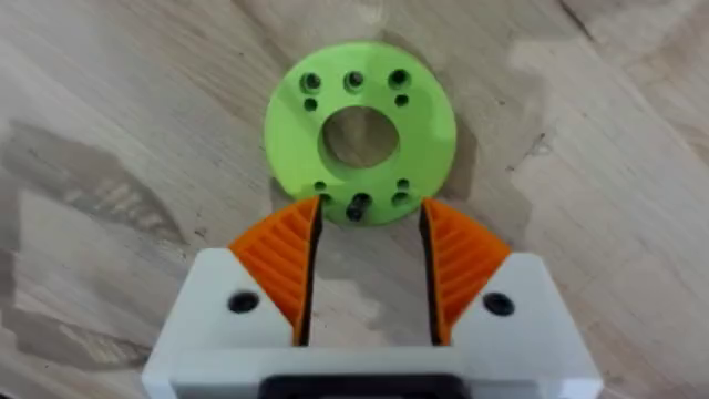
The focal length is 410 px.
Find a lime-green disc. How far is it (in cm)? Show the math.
Position in the image: (360, 73)
Opposite edges: (265, 133), (454, 133)
Apparent span = 454 - 265 = 189 px
Physical span: about 8.6 cm
Depth = focal length * physical span / apparent span = 410 * 8.6 / 189 = 18.7 cm
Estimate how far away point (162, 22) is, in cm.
18.6
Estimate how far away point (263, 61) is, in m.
0.191
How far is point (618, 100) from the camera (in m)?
0.188
